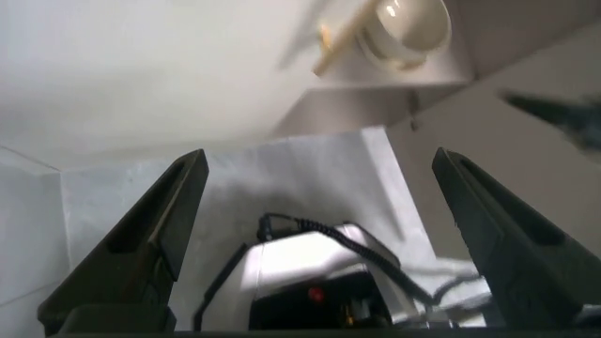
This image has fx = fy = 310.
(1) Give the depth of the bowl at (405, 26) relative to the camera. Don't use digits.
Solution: five hundred forty-one millimetres
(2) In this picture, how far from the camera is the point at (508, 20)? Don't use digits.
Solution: five hundred thirty-seven millimetres
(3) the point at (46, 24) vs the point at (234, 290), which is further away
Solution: the point at (234, 290)
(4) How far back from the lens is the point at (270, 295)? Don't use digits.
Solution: five hundred sixty-seven millimetres
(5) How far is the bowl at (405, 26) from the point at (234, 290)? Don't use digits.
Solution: five hundred sixty-three millimetres
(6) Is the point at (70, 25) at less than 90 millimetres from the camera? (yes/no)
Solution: no
